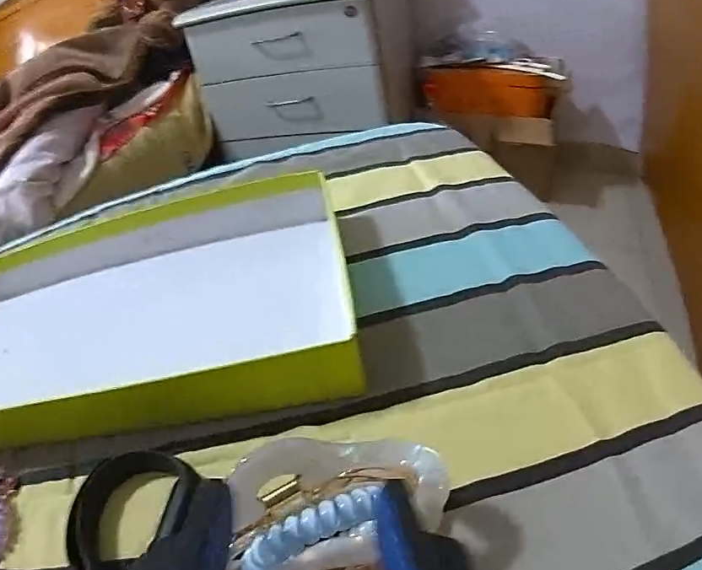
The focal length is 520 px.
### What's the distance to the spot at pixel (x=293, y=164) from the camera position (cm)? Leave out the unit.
39.7

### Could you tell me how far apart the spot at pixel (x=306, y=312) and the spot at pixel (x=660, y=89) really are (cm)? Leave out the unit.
118.6

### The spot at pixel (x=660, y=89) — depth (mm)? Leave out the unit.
1018

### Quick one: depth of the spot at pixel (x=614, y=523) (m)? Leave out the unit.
0.151

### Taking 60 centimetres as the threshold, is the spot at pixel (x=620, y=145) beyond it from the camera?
Yes.

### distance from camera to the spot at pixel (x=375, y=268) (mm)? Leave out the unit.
279

